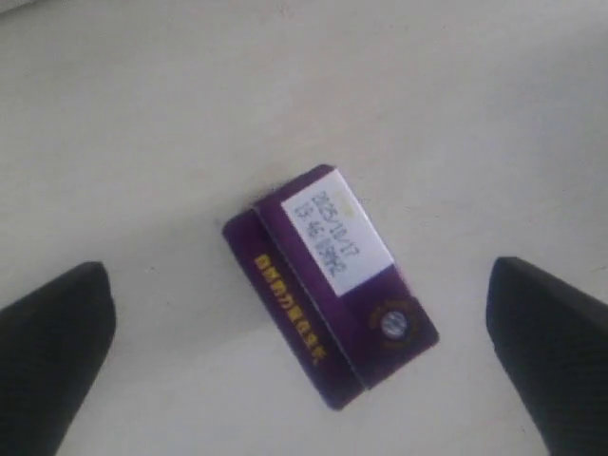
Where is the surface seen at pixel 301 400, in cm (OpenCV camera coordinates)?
(0.0, 7.9, 19.3)

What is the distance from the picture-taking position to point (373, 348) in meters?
0.11

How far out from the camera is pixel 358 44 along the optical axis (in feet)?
0.66

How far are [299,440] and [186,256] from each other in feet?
0.29

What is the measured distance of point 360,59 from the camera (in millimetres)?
201

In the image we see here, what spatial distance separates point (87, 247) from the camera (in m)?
0.19

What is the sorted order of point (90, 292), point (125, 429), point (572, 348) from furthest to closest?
point (125, 429), point (90, 292), point (572, 348)

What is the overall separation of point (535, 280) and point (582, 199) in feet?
0.42

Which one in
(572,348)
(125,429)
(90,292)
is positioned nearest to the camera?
(572,348)

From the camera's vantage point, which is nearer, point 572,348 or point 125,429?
point 572,348

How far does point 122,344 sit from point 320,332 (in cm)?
4.9

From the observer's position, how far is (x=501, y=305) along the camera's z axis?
0.346ft

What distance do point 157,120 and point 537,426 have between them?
165 mm

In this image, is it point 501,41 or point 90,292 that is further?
point 501,41

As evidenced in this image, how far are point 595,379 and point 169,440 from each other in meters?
0.16

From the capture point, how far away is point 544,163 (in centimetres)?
20.5

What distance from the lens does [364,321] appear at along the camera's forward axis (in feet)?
0.35

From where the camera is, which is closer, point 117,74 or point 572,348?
point 572,348

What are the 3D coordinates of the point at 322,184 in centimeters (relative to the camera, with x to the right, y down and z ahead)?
(0.5, -0.5, 10.8)

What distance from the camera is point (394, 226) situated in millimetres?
199

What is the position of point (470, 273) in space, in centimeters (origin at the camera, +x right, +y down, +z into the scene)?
(7.2, 2.8, 20.1)

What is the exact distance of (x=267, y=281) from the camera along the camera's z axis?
0.352 feet

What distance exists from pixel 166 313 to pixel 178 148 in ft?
0.22
